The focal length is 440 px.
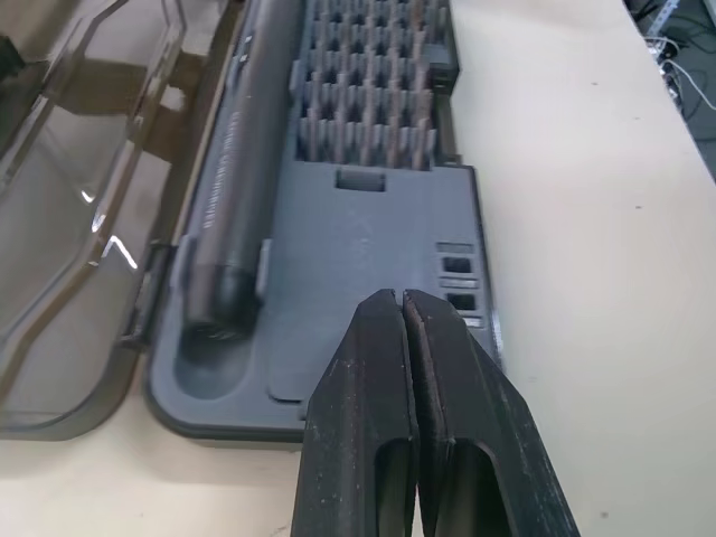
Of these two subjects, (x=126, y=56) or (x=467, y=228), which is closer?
(x=467, y=228)

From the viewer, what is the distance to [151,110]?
150 millimetres

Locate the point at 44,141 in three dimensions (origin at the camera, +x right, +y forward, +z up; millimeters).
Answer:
(-100, 139, 41)

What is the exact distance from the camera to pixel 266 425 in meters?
0.088

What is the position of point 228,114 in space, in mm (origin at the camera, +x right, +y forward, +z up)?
(-36, 124, 44)

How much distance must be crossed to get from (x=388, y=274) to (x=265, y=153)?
4.5 centimetres

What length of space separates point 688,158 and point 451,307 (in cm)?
16.2

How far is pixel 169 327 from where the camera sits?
96mm

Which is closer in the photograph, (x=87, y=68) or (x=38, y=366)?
(x=38, y=366)

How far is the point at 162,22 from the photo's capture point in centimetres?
17.3

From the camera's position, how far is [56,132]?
0.463 feet

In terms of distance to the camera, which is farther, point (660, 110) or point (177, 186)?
point (660, 110)

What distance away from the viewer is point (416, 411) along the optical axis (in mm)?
63

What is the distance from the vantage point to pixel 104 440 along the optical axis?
10.4 centimetres

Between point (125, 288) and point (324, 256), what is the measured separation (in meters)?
0.055

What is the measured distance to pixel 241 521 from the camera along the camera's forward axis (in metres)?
0.099

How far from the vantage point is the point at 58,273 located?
0.117m

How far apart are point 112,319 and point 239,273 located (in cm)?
4.3

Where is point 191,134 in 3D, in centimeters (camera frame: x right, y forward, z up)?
(-5.5, 14.5, 4.5)

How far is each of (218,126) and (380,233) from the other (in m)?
0.056

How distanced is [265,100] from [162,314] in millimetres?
66
